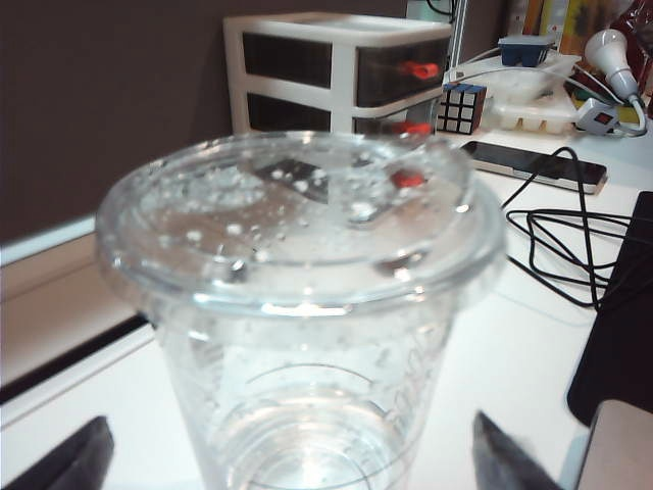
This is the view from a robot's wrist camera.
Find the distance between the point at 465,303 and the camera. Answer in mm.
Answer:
313mm from the camera.
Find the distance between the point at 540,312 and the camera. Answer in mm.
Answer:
310mm from the camera.
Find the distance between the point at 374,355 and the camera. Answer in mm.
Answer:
269mm from the camera.
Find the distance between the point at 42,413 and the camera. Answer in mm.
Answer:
226mm from the camera.
